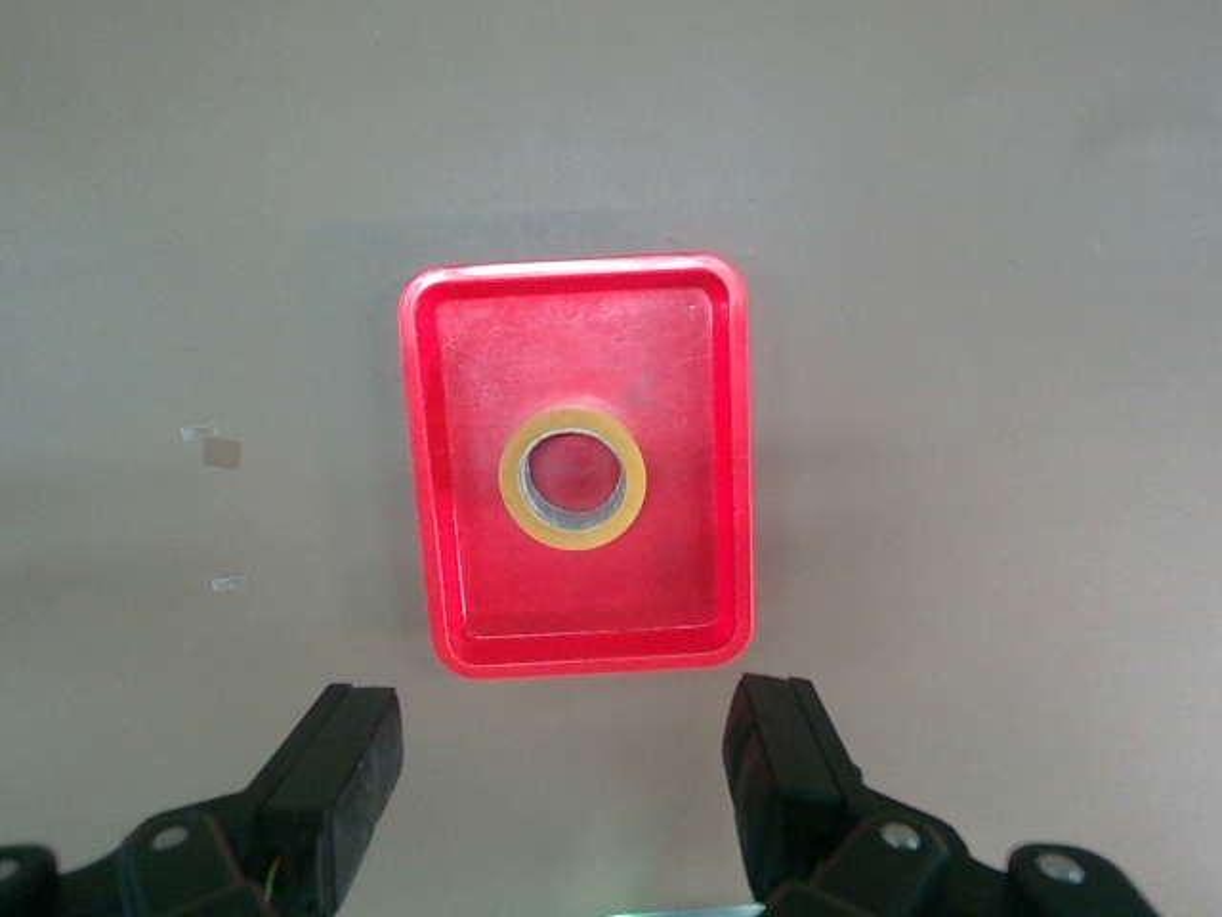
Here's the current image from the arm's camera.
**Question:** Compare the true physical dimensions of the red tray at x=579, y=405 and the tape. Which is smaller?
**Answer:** tape

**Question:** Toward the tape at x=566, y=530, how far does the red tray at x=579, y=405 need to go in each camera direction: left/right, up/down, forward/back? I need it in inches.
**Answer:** 0.4 to the left / 3.9 down / 0.7 back

